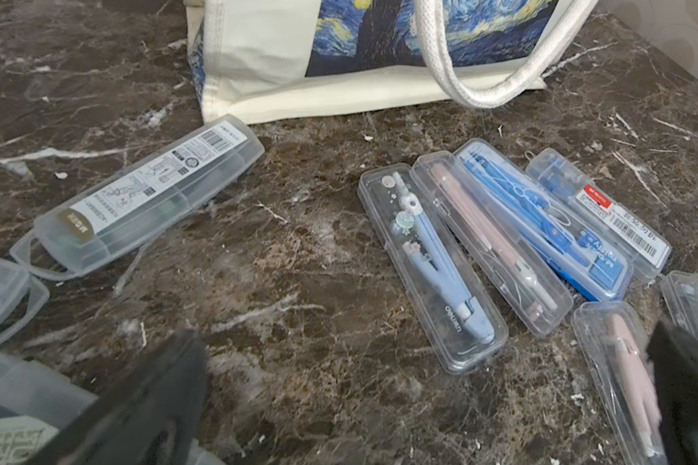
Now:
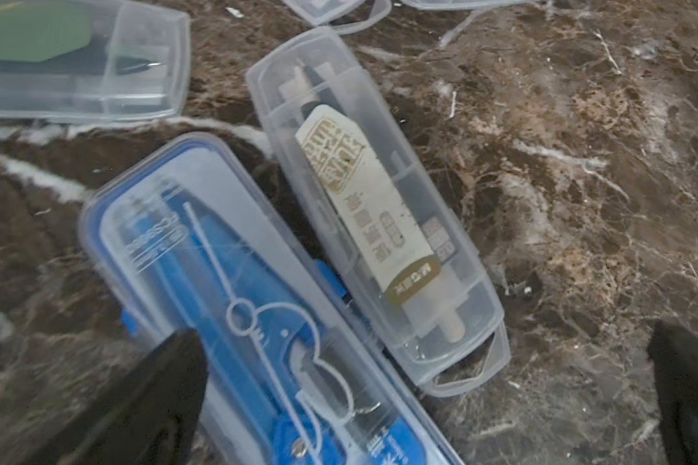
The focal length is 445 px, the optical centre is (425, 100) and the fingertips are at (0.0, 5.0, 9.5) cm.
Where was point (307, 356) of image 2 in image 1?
out of view
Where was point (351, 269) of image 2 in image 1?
out of view
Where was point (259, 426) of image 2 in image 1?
out of view
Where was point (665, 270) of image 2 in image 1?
[369, 341]
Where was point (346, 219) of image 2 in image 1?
out of view
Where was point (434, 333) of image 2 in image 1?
out of view
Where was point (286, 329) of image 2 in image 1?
out of view
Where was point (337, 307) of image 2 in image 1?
out of view
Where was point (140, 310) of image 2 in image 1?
out of view
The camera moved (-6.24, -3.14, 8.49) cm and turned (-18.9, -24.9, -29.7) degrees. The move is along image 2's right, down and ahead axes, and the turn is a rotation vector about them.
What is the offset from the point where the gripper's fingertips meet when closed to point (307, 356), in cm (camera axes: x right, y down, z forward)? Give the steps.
In image 1: out of view, so can't triangulate
Depth ~ 14.5 cm
Right of the camera ~ -3.9 cm
Down from the camera ~ 7.8 cm
From the fingertips = (right, down, depth) - fingertips = (-3.9, 7.8, 14.5) - (0.0, 5.0, 9.5) = (-3.9, 2.8, 5.0) cm
Is that point where the fingertips would close? no
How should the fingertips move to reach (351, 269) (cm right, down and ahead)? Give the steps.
In image 1: out of view, so can't triangulate
Depth ~ 15.5 cm
Right of the camera ~ -2.6 cm
Down from the camera ~ 5.5 cm
From the fingertips = (right, down, depth) - fingertips = (-2.6, 5.5, 15.5) - (0.0, 5.0, 9.5) = (-2.6, 0.5, 6.0) cm
Is that point where the fingertips would close? no
